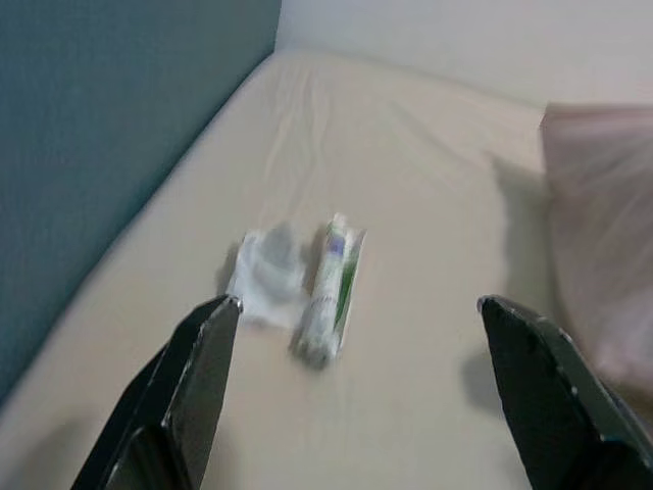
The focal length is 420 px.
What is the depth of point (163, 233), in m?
0.32
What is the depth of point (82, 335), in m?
0.25
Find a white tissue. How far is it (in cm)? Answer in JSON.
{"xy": [270, 270], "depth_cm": 30.8}
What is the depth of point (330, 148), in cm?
51.3
